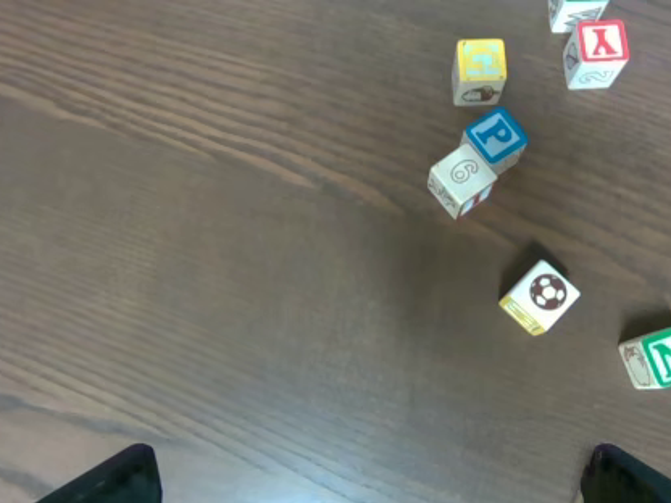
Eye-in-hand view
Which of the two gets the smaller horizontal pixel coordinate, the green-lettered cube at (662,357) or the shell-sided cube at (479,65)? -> the shell-sided cube
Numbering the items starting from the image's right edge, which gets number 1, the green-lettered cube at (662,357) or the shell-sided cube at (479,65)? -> the green-lettered cube
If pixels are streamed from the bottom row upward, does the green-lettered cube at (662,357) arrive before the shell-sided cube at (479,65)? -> yes
